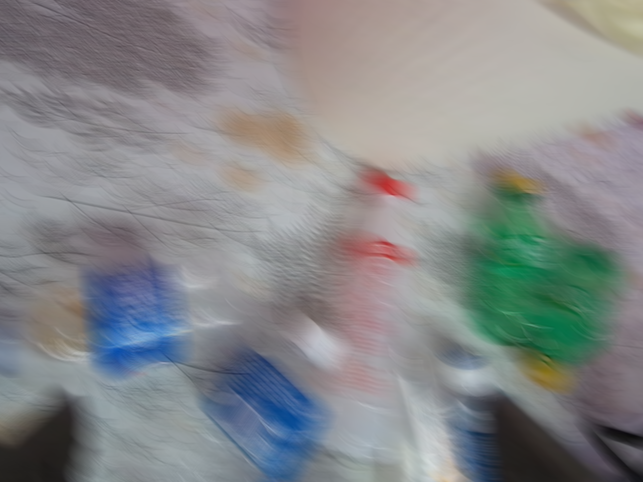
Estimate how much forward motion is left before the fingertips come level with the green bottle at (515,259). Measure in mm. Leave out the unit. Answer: 256
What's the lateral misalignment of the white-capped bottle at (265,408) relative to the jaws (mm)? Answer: left 11
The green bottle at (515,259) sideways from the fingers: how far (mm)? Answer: right 224
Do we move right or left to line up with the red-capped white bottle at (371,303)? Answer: right
